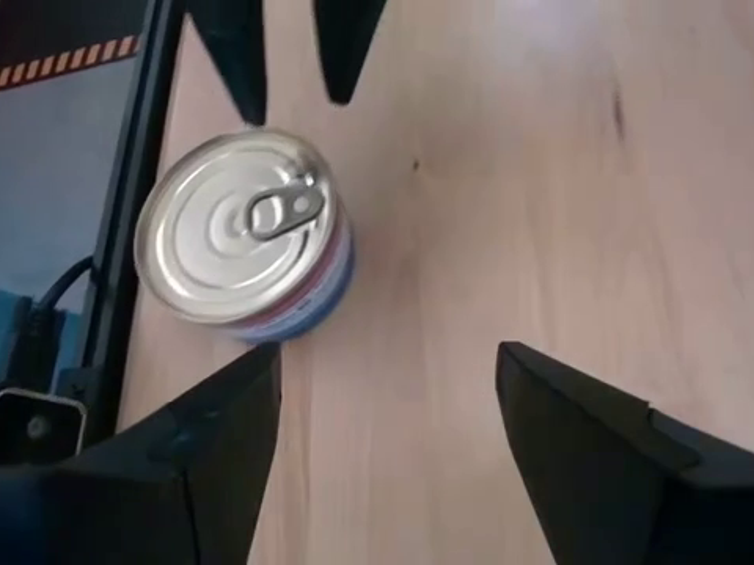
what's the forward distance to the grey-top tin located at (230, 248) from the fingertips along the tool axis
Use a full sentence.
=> Moving straight along its axis, the tool tip reaches the level of the grey-top tin located at (230, 248) after 89 millimetres.
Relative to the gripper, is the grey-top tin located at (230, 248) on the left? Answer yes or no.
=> yes
